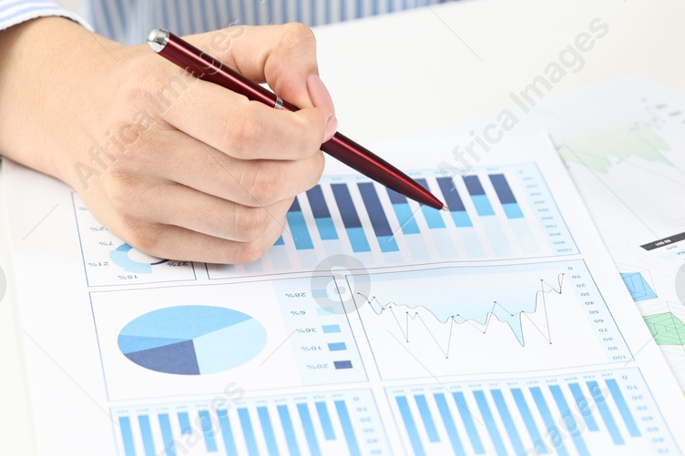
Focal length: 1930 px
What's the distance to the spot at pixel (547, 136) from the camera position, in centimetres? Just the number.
83.9
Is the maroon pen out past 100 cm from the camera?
no
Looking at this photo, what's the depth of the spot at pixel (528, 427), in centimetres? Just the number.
65.2
